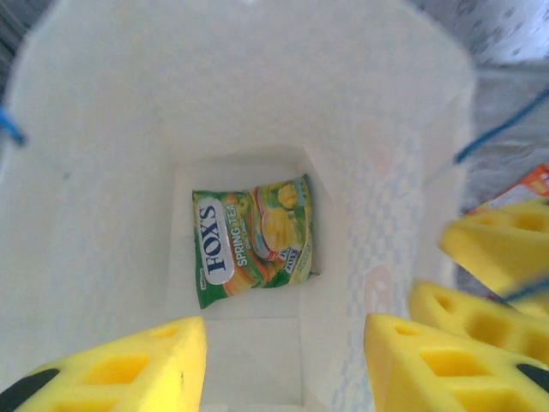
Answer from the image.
Tell me the distance from the camera to point (315,183). Reply in plain English.
Answer:
It's 39.0 cm away.
What's the range from the camera to point (243,227)? Reply in plain English.
Answer:
It's 37.9 cm away.
Is point (271,138) further back in the scene than point (512,160)?
Answer:
no
Could you estimate how far point (193,308) is from the camera? Reply in plain English.
Answer:
It's about 38.4 cm away.
From this vantage point, how far off is point (212,190)? Reply in plain English.
Answer:
Around 42.5 cm.
